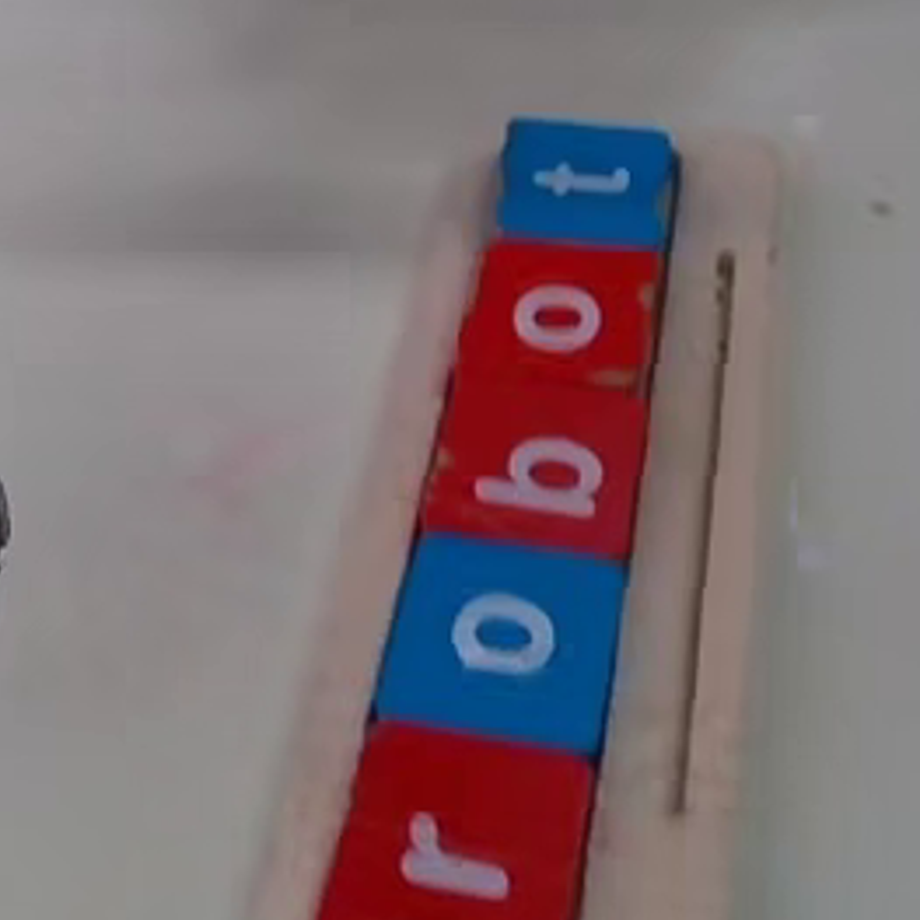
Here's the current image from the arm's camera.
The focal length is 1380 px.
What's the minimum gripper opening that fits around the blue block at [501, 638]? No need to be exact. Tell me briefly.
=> I'd put it at 31 mm.
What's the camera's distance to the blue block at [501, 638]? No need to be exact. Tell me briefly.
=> Close to 193 mm.
